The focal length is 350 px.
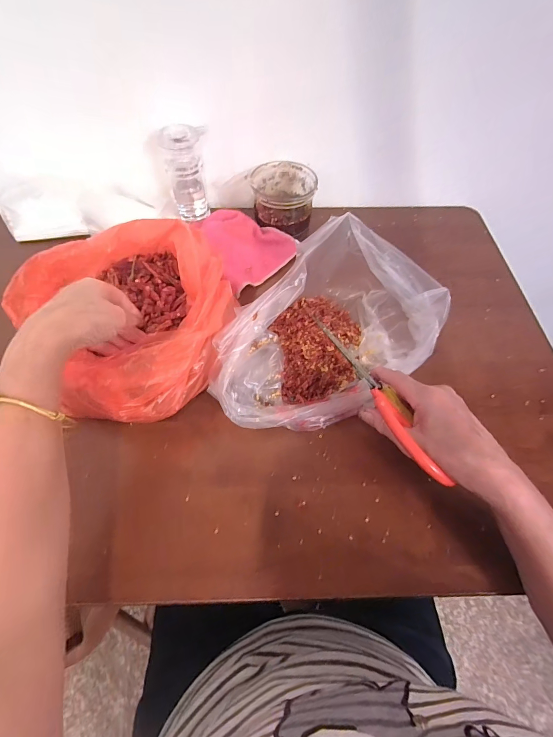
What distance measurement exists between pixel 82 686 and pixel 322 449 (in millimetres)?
988

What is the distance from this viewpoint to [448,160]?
2.276ft

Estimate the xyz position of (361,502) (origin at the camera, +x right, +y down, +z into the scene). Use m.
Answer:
(0.089, 0.140, 0.361)

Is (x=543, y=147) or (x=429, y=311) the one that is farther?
(x=543, y=147)

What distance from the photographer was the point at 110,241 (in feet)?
1.410

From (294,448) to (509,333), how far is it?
1.176 ft

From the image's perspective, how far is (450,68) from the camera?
2.153 ft

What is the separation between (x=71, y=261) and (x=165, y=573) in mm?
369

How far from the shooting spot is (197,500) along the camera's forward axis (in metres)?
0.361

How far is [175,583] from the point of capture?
0.320m

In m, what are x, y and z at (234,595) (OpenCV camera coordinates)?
(-0.039, 0.210, 0.321)

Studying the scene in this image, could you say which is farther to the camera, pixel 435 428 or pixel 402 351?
pixel 402 351

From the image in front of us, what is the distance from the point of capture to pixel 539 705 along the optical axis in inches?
31.81

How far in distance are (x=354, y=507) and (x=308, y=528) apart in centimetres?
5.3

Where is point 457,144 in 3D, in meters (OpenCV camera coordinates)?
(0.356, -0.441, 0.682)

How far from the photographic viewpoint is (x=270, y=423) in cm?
39.1

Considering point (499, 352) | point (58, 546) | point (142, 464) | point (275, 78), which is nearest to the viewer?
point (58, 546)

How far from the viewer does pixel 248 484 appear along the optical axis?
1.212ft

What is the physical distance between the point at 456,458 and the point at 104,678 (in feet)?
3.527

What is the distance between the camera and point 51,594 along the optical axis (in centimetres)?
23.3

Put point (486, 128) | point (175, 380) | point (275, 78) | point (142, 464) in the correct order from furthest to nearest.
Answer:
point (275, 78) → point (486, 128) → point (142, 464) → point (175, 380)

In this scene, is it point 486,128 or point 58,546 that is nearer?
point 58,546

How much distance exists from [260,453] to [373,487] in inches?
5.00
